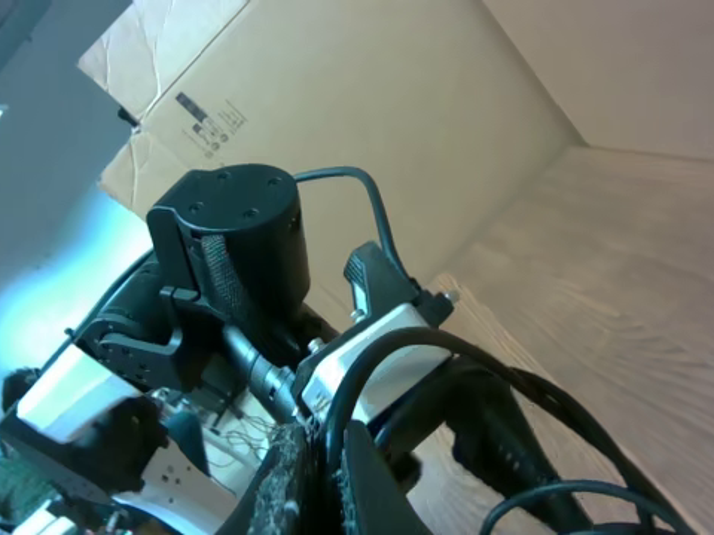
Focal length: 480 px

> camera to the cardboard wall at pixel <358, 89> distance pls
about 102.1 centimetres
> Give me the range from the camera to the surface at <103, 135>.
about 365.2 centimetres
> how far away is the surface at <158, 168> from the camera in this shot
about 101.6 centimetres
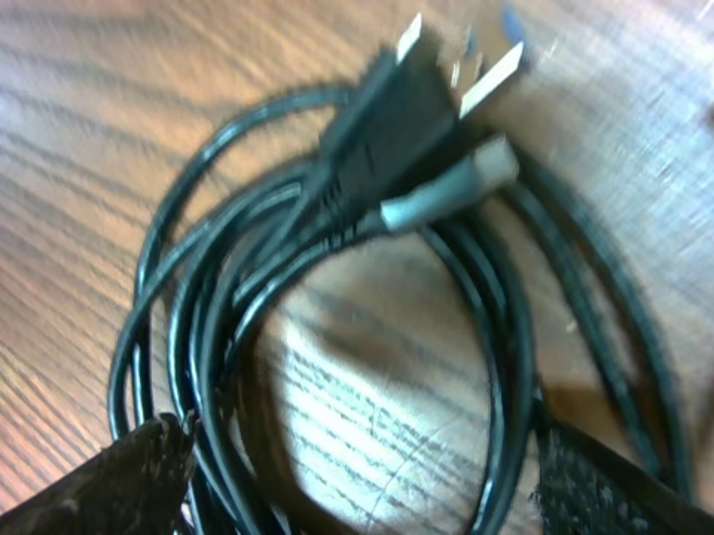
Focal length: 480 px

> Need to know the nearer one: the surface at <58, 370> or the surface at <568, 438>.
the surface at <568, 438>
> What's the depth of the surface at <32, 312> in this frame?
about 15.5 centimetres
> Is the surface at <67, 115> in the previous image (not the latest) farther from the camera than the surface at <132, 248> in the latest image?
yes
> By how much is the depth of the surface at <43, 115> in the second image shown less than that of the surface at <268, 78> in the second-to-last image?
85.6 centimetres
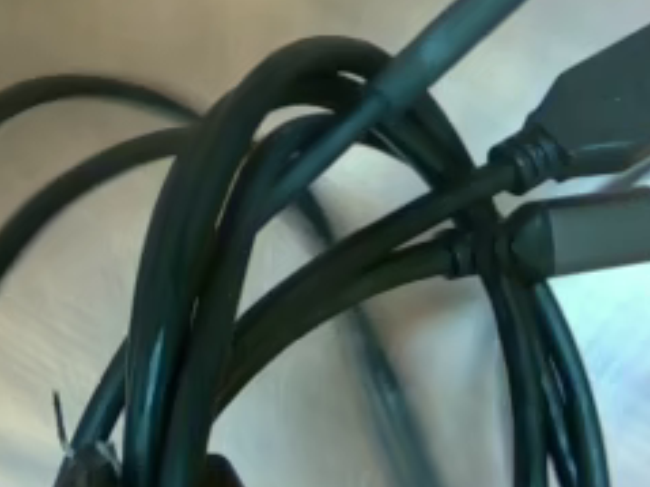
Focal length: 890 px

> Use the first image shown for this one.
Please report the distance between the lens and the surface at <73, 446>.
about 40.4 centimetres
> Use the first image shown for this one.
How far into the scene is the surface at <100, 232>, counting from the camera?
about 375.7 centimetres
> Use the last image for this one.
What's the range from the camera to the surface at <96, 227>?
about 25.5 centimetres
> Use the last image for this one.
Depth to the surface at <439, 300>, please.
about 24.8 centimetres
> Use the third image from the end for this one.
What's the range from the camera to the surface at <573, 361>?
about 64.1 centimetres
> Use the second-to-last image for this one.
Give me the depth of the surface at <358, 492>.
about 12.7 centimetres
